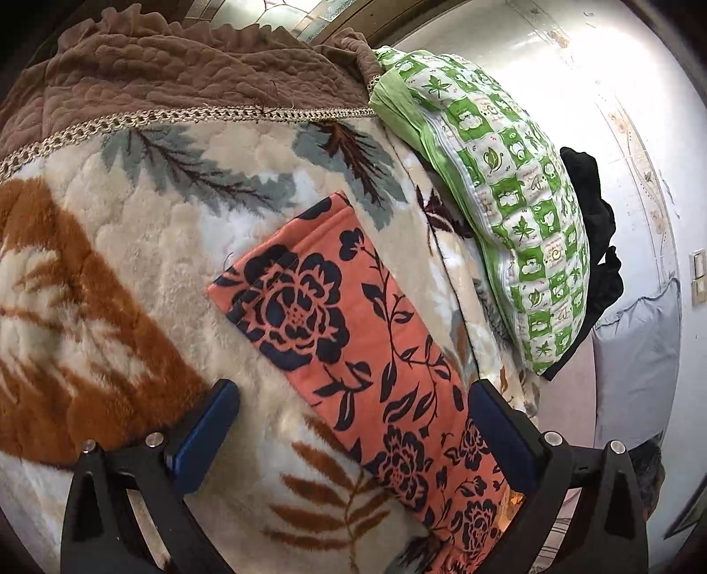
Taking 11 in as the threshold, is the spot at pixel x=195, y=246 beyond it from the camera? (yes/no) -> no
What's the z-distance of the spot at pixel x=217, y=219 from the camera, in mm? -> about 122 mm
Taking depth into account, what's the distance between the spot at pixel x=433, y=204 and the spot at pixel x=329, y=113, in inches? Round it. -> about 6 in
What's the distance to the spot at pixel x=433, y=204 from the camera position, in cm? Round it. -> about 28 cm
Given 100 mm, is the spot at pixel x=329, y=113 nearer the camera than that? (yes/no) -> no
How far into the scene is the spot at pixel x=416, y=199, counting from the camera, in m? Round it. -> about 0.29 m
